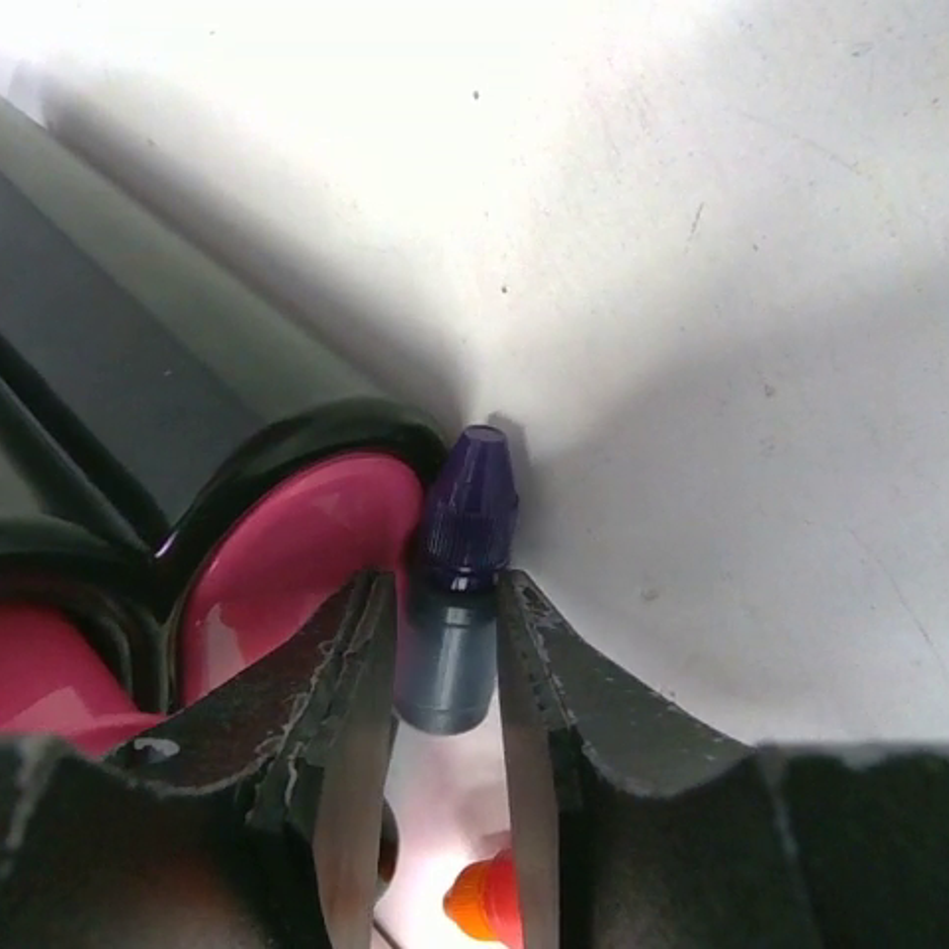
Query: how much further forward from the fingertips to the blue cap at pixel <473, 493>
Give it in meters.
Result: 0.009
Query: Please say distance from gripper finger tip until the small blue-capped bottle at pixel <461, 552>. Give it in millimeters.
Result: 8
